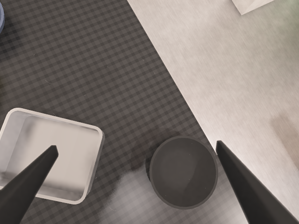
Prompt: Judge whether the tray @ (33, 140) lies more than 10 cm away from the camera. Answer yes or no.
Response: Yes

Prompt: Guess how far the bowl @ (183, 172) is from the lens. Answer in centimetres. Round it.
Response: Roughly 26 cm from the viewpoint.

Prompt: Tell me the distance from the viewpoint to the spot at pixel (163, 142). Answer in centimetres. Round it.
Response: Looks like 24 cm.

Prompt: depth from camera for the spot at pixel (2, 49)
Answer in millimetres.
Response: It's 260 mm away.

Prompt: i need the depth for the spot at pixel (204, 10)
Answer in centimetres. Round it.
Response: About 127 cm.

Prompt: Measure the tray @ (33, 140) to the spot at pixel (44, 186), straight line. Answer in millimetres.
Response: Straight line: 59 mm.

